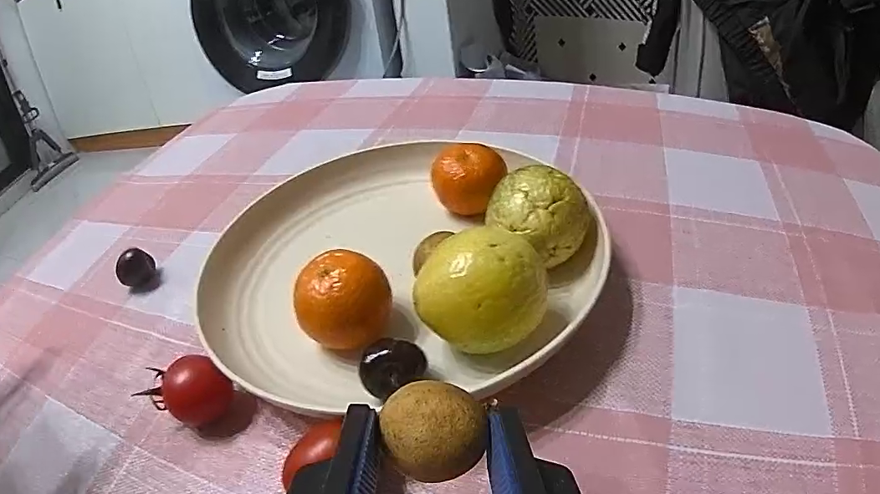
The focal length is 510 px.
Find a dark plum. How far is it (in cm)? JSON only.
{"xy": [392, 364], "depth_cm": 18.5}
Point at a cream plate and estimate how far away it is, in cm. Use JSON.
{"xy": [257, 306], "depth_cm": 25.0}
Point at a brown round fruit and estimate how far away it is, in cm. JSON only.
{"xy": [432, 435], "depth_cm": 11.2}
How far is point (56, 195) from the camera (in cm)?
164.4
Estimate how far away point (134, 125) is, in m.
1.654
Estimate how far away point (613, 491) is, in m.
0.159
